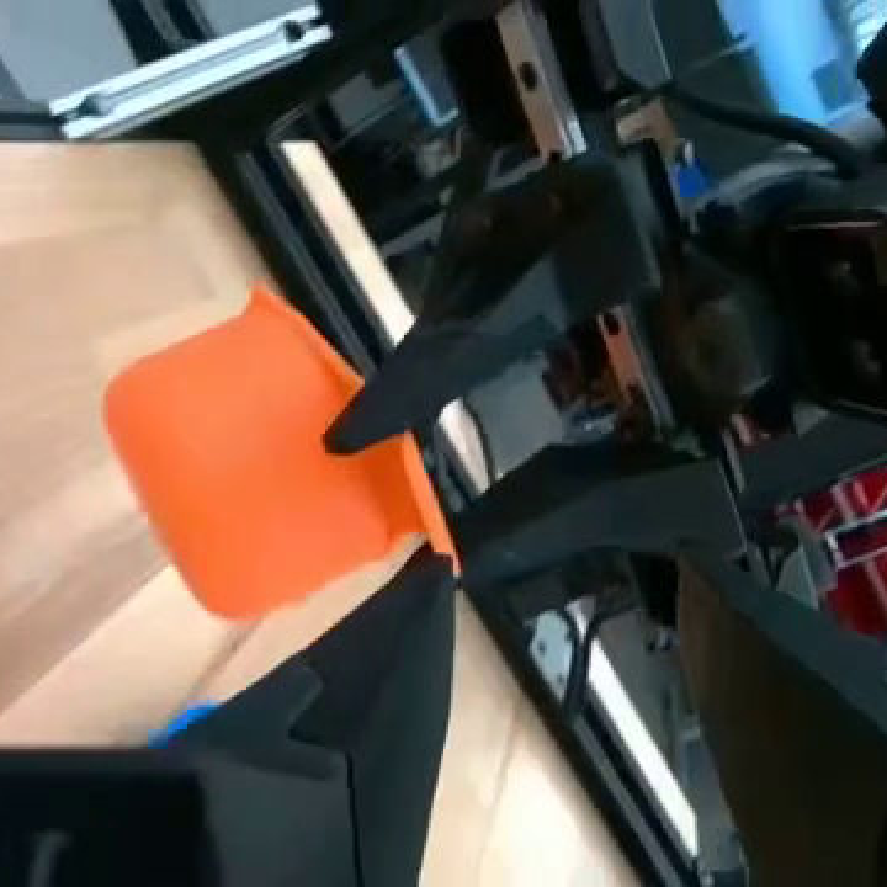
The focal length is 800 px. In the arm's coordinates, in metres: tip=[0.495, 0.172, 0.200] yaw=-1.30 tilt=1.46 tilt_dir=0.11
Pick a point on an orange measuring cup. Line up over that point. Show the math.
Orange measuring cup: pixel (250, 481)
Spot straight below the gripper: left of the picture
Gap right in the picture ≈ -0.021 m, ignoring height (the point only appears right of the landing spot because of the viewpoint)
Gap up in the picture ≈ 0.042 m
Picture right, in the arm's axes = (cos(yaw), sin(yaw)) = (cos(-1.30), sin(-1.30)) = (0.267, -0.964)
Picture up, in the arm's axes = (-sin(yaw), cos(yaw)) = (0.964, 0.267)
Move = gap right × picture right + gap up × picture up = -0.021 × (0.267, -0.964) + 0.042 × (0.964, 0.267) = (0.035, 0.031) m
Target = tip + move = (0.495, 0.172) + (0.035, 0.031) = (0.530, 0.203) m
Distance to move = √(0.035² + 0.031²) = 0.047 m
Already lined up (within 0.02 m)? 0.047 ≥ 0.02, so no
